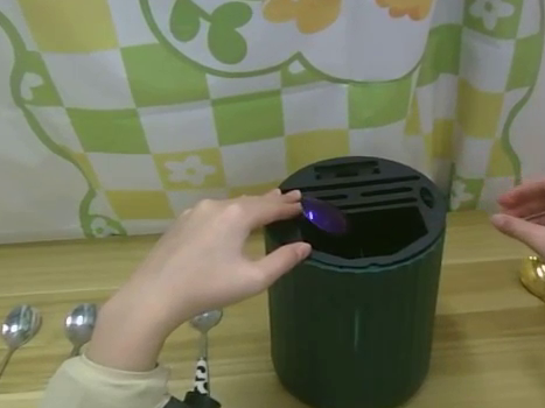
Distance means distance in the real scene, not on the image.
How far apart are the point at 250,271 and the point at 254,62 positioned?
0.262 metres

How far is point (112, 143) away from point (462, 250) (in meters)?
0.437

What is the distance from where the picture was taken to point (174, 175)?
0.642 m

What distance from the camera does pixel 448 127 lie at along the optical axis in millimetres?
724

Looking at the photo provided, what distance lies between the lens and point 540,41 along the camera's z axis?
60.4 cm

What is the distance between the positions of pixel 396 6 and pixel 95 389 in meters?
0.435

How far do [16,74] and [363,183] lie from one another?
34.5 centimetres

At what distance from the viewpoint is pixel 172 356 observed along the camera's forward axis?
1.971 ft

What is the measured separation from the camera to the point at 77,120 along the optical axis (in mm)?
581

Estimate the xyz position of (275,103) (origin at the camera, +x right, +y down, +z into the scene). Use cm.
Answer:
(0.3, -11.7, 59.0)

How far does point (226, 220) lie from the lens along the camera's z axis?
38.7cm

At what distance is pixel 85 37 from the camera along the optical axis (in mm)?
511

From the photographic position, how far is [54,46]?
0.511m

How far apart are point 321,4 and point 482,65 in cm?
22.1

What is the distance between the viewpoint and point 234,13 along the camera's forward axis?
1.661 ft

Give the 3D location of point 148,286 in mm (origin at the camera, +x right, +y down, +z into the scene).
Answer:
(-76, 56, 361)

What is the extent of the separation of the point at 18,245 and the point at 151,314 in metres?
0.493

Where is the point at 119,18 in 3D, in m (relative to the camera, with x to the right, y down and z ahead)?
(-0.136, -0.184, 0.503)
